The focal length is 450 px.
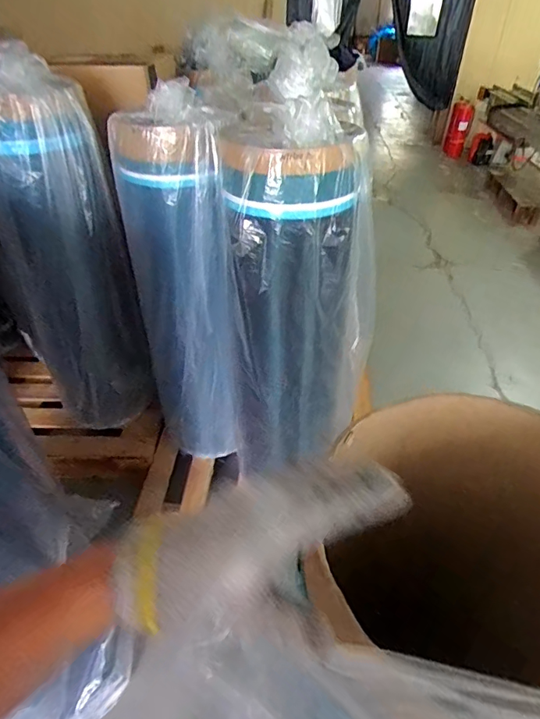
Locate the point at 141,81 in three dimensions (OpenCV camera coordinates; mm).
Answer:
(-388, -842, 1347)

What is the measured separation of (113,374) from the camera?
1.60 m

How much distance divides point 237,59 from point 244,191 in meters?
1.24

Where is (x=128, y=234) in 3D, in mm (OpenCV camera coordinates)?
(-360, -319, 1132)

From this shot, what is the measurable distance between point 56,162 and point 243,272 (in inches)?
22.61

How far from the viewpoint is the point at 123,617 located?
244 millimetres

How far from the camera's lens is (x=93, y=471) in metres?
1.75

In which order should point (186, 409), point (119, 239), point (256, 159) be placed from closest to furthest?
point (256, 159)
point (119, 239)
point (186, 409)

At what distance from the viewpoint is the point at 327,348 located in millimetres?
1110

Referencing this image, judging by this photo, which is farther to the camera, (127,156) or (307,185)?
(127,156)

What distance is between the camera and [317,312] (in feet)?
3.39

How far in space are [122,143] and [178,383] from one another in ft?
2.27

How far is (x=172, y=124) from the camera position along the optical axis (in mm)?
1021

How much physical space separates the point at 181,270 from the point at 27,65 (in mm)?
540

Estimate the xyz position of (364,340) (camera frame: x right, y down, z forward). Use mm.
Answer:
(238, -48, 1118)

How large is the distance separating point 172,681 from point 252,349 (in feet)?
3.05

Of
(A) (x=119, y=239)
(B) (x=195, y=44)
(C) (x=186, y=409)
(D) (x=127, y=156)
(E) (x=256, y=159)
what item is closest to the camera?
(E) (x=256, y=159)

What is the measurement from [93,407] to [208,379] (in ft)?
2.00

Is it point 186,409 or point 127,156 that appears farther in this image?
point 186,409

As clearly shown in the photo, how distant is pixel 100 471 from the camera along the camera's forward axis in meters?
1.75

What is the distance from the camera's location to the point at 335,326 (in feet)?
3.51

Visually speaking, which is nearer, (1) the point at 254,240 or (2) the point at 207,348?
(1) the point at 254,240

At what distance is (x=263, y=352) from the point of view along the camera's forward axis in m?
1.12
